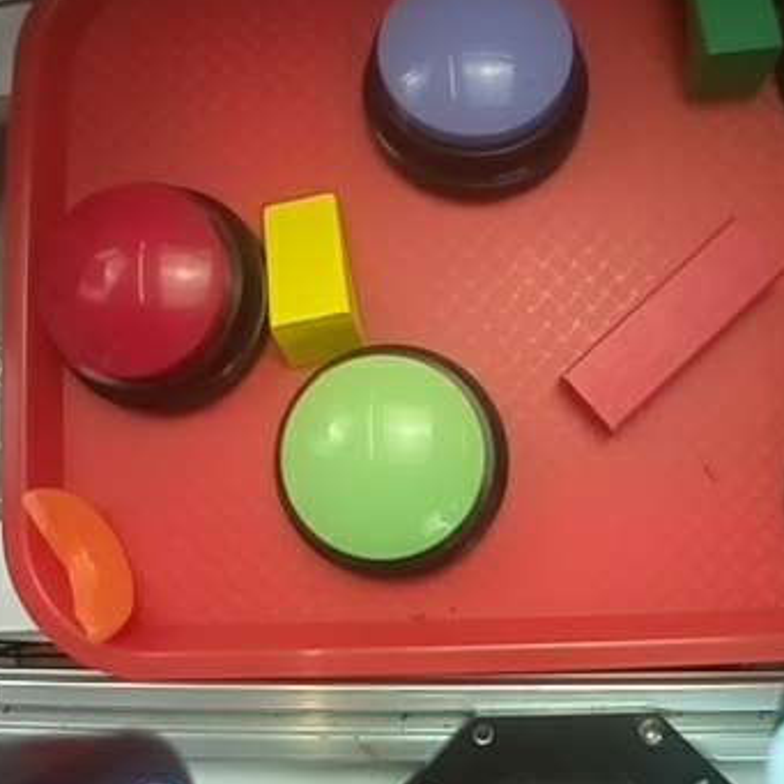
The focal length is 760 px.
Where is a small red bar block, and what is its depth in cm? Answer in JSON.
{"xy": [672, 325], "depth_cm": 28.6}
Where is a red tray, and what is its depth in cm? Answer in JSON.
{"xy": [214, 83], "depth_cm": 30.0}
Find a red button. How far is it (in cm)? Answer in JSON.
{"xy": [139, 286], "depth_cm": 26.2}
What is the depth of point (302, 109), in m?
0.299
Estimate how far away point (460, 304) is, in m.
0.295
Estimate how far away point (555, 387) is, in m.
0.294
